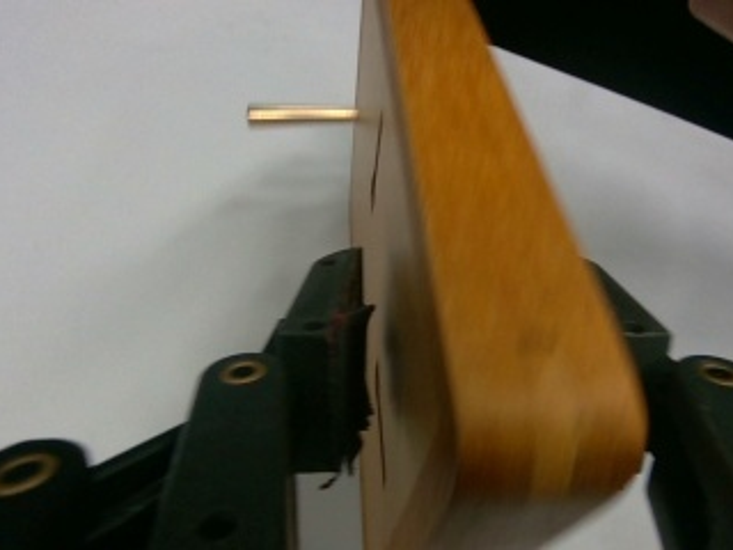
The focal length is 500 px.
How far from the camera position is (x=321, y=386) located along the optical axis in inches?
3.06

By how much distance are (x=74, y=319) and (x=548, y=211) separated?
182 millimetres

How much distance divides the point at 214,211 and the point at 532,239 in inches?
7.49

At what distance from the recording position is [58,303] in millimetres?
196

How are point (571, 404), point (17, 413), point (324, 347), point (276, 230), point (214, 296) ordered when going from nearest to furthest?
point (571, 404)
point (324, 347)
point (17, 413)
point (214, 296)
point (276, 230)

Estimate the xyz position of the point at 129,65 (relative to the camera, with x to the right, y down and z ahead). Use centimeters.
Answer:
(-14.1, -12.5, 30.7)

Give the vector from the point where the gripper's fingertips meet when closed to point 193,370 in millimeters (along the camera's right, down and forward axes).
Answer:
(-80, 26, 70)

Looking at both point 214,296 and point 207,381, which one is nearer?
point 207,381

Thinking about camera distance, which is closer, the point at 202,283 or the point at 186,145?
the point at 202,283

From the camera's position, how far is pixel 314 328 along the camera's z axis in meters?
0.080

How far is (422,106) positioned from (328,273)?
1.40 inches

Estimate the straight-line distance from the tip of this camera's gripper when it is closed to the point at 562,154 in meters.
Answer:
0.214

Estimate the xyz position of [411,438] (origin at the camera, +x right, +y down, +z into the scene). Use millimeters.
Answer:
(7, 24, 72)

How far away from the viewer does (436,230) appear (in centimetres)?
6.8

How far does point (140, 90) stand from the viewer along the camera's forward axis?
290 millimetres

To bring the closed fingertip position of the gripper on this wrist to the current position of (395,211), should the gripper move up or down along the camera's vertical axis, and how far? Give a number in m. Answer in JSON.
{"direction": "up", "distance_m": 0.019}

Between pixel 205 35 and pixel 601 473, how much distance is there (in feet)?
1.192

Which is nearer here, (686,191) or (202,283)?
(202,283)

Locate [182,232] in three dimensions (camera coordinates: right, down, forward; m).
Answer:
(-0.080, -0.019, 0.224)

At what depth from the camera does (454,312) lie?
0.060 m

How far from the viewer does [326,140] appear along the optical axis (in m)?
0.276

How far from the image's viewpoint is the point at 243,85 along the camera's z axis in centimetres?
30.3

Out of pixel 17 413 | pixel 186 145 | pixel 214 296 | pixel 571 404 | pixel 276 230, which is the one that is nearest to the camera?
pixel 571 404

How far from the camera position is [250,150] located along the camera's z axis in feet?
0.870

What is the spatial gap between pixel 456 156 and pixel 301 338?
0.038m

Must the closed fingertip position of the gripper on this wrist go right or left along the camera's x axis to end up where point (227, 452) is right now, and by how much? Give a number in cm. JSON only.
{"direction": "left", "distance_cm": 3.5}
